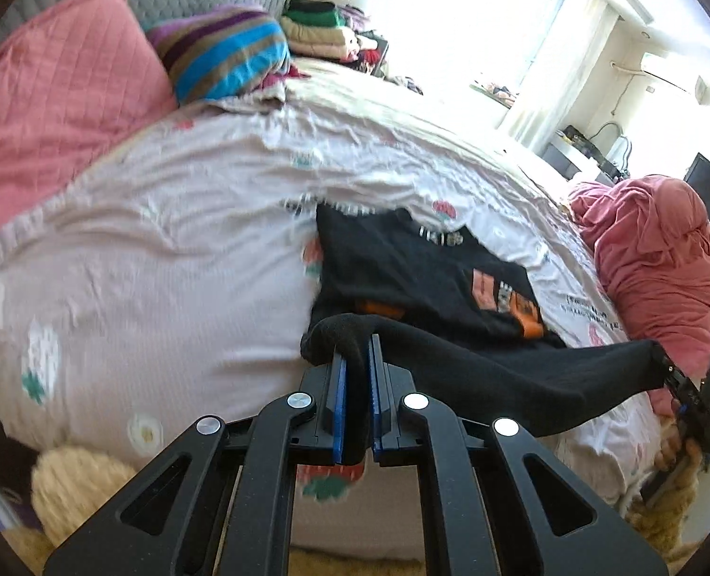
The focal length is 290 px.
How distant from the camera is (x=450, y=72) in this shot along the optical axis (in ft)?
7.09

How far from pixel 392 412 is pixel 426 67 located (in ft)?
10.06

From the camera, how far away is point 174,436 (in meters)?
0.18

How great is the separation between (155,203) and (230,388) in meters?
0.28

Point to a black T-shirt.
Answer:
[417,276]

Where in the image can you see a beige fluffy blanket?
[81, 484]

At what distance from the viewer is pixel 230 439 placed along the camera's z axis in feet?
0.21

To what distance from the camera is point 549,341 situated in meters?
0.40

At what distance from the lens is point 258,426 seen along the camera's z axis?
0.07 m

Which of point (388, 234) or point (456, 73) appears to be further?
point (456, 73)

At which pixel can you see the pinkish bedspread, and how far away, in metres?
(166, 257), 0.279 metres

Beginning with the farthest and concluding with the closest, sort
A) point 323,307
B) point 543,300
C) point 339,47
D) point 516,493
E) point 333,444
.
1. point 339,47
2. point 543,300
3. point 323,307
4. point 333,444
5. point 516,493

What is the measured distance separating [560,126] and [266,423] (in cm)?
365.3

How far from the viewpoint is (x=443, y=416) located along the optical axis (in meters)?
0.07

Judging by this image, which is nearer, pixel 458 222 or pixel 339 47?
pixel 458 222

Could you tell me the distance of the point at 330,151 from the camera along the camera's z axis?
0.56m

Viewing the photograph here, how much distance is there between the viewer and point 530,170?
1.21m

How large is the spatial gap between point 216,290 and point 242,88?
0.61m

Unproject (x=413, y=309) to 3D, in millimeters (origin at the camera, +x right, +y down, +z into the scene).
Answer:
(65, 23, 319)

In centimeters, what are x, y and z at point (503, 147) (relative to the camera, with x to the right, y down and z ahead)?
(82.4, -77.0, 132.8)
